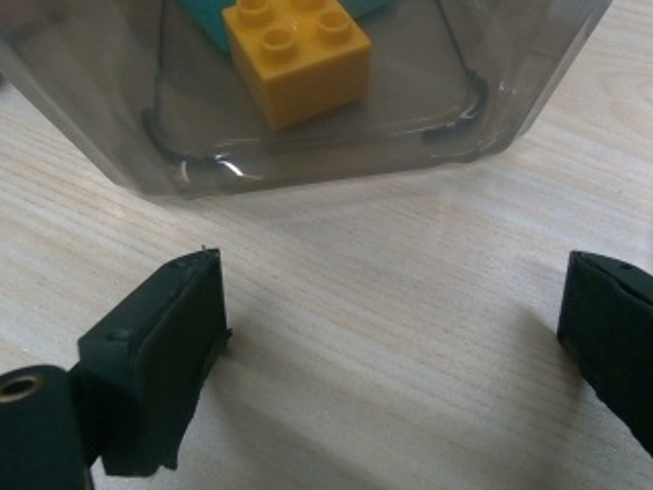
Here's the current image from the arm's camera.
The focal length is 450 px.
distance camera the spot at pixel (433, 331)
It's 10.2cm away.
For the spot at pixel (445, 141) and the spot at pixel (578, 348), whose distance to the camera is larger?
It's the spot at pixel (445, 141).
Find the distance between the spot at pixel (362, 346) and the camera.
It's about 10.2cm away.
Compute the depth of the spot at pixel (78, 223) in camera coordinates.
Maybe 12.2cm.
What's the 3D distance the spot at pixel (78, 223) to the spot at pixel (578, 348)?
Roughly 12.4cm in a straight line.
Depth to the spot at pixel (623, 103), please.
It's 13.4cm away.
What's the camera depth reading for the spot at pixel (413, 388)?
9.7cm from the camera.
